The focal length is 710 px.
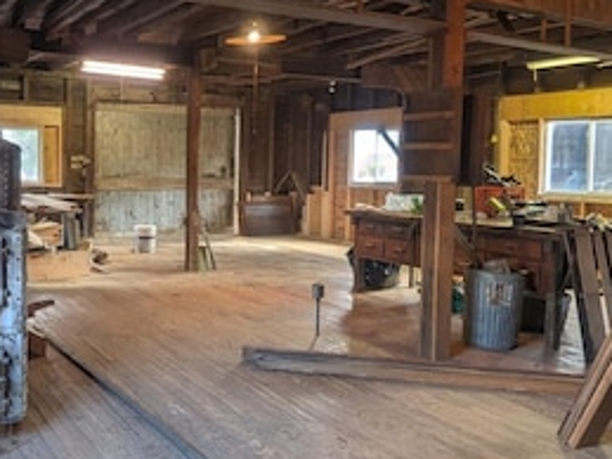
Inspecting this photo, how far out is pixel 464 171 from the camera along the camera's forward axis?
4656 millimetres

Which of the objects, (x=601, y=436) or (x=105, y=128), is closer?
(x=601, y=436)

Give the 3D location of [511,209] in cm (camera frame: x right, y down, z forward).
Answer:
(167, -17, 597)

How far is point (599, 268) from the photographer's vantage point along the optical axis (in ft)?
16.4

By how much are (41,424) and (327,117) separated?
32.1 ft

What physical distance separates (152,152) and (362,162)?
3.61 meters

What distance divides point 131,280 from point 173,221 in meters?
4.93

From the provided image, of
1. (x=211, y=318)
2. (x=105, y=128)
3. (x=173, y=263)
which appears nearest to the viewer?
(x=211, y=318)

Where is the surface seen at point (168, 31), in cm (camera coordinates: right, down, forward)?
(-145, -207, 727)

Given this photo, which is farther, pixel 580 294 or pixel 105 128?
pixel 105 128

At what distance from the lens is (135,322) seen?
5.62m

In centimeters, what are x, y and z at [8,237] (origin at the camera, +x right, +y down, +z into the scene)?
(-138, 4, 316)

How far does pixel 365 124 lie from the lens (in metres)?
11.7

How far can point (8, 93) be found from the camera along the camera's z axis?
10426 millimetres

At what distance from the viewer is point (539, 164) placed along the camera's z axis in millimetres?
9226

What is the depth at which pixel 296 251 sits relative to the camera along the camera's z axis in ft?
34.3

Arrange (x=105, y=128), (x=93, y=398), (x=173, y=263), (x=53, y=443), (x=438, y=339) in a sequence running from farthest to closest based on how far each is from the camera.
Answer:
(x=105, y=128)
(x=173, y=263)
(x=438, y=339)
(x=93, y=398)
(x=53, y=443)

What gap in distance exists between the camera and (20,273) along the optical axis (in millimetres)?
3236

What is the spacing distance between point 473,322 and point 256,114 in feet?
28.3

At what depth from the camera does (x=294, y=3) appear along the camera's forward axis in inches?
177

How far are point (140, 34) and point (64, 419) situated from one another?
16.2 ft

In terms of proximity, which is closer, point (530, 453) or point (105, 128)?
point (530, 453)

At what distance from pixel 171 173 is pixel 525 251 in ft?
26.3
